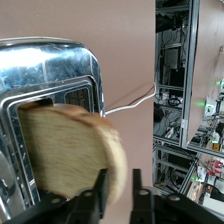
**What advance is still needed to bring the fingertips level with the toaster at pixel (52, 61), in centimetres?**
about 3.1 cm

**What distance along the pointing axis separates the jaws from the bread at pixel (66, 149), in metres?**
about 0.015 m

